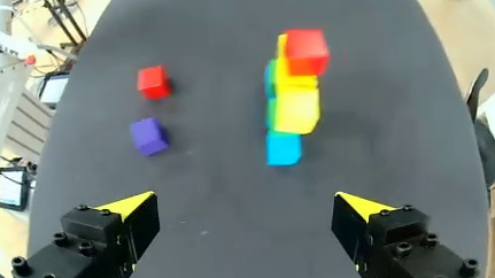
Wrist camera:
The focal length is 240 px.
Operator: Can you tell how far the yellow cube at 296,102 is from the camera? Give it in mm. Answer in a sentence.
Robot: Relative to the camera, the yellow cube at 296,102 sits at a depth of 199mm.
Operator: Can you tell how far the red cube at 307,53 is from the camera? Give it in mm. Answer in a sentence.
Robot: Relative to the camera, the red cube at 307,53 sits at a depth of 185mm.
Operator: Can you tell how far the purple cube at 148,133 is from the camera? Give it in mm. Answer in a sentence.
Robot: Relative to the camera, the purple cube at 148,133 sits at a depth of 246mm.
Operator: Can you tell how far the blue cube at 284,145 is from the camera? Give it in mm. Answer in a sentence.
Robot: Relative to the camera, the blue cube at 284,145 sits at a depth of 242mm.
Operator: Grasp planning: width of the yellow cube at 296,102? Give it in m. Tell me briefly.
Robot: The yellow cube at 296,102 has a width of 0.037m.
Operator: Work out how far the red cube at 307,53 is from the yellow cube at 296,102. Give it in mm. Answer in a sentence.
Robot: In the real scene, the red cube at 307,53 and the yellow cube at 296,102 are separated by 41mm, point to point.
